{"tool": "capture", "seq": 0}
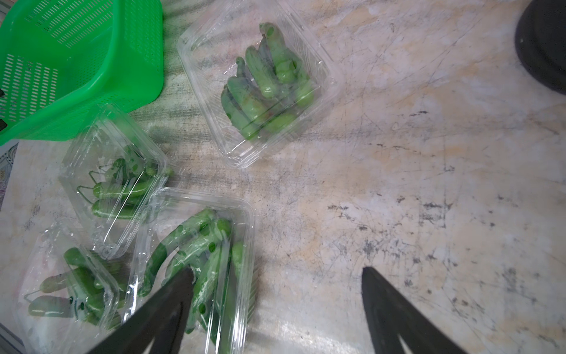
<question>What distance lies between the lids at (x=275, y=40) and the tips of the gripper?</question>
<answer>That's about 224 mm.</answer>
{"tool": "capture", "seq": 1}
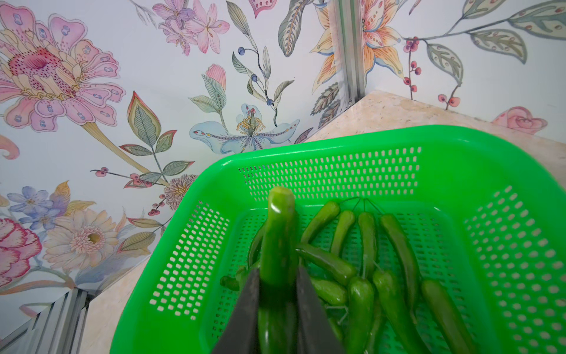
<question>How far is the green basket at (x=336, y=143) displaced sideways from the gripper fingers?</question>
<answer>Probably 73 mm to the right.</answer>
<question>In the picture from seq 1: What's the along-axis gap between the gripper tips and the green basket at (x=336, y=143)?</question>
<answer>Around 171 mm forward.</answer>
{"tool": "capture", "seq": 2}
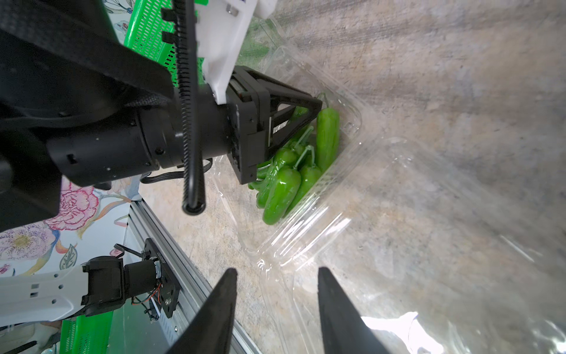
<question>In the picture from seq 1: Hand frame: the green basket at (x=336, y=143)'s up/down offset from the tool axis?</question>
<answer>Move 5 mm up.</answer>
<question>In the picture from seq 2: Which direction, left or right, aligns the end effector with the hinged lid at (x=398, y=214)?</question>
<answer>Right, as far as I can tell.</answer>
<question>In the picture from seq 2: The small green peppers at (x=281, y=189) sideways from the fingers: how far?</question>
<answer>3 mm to the right, more or less.</answer>
